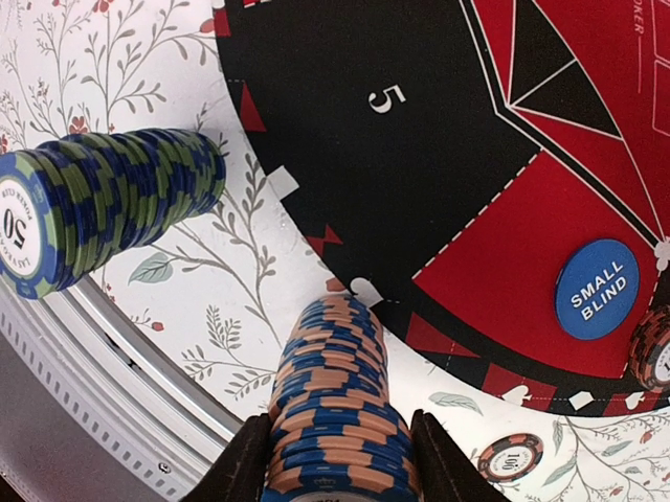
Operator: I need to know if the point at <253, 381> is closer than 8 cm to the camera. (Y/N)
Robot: N
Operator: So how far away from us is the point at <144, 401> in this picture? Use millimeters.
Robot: 192 mm
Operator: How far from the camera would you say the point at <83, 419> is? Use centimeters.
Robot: 21.0 cm
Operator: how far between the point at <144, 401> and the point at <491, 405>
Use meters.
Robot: 0.205 m
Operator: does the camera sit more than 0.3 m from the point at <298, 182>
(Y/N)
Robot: N
